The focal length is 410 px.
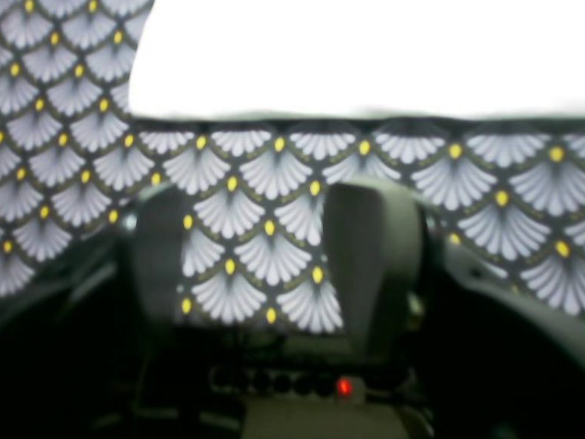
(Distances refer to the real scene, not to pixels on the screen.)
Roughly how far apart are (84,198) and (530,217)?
204 mm

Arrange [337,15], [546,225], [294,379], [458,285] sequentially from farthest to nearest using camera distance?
[294,379] → [337,15] → [546,225] → [458,285]

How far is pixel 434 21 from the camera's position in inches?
7.73

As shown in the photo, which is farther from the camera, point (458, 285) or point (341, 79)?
point (341, 79)

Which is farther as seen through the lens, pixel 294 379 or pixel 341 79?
pixel 294 379

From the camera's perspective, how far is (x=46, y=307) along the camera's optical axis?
6.7 cm

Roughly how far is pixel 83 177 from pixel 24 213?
37 millimetres

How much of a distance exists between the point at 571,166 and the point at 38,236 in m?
0.246

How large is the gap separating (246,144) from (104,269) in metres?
0.126

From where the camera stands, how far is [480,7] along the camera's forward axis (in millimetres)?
195

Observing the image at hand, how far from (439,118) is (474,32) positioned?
1.70 inches

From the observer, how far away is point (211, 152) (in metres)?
0.199

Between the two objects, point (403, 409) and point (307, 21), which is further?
point (403, 409)

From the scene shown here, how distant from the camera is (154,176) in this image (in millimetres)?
200

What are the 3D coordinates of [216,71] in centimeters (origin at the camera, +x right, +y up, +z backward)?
(-3.8, 7.3, -20.4)

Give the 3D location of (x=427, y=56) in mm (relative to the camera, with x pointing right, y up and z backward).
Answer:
(61, 73, -192)

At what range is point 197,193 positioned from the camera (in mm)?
195

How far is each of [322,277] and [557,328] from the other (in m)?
0.120

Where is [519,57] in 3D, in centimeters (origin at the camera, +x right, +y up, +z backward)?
(9.8, 7.0, -18.6)

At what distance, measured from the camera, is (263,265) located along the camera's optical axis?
18.4 centimetres

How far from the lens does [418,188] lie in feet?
0.597

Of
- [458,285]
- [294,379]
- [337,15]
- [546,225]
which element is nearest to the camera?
[458,285]

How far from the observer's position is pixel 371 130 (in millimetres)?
190
